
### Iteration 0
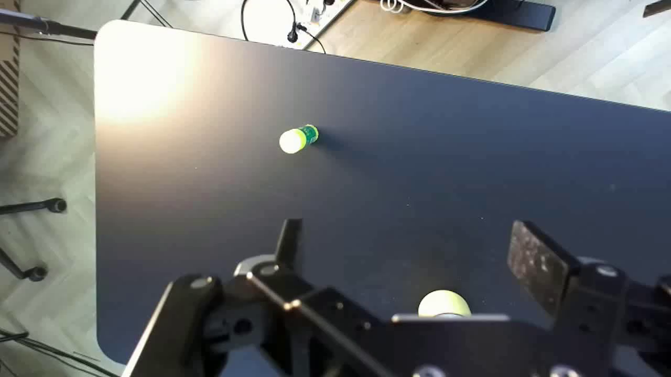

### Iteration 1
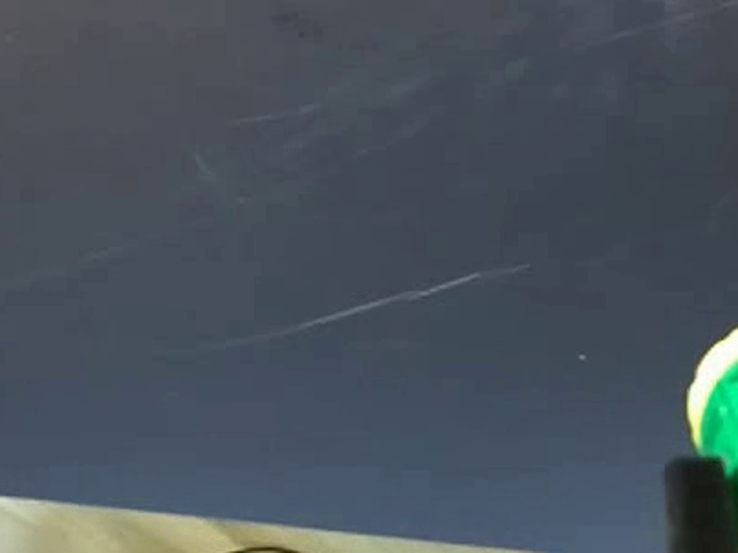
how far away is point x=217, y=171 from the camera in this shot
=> 620mm
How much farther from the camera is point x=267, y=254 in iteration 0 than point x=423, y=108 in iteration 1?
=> 136mm
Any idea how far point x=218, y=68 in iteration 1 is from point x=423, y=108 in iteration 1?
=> 87mm
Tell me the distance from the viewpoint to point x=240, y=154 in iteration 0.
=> 671mm
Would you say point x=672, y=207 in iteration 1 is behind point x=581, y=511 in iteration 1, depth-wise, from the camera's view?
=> no
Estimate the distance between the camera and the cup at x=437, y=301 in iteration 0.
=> 628mm
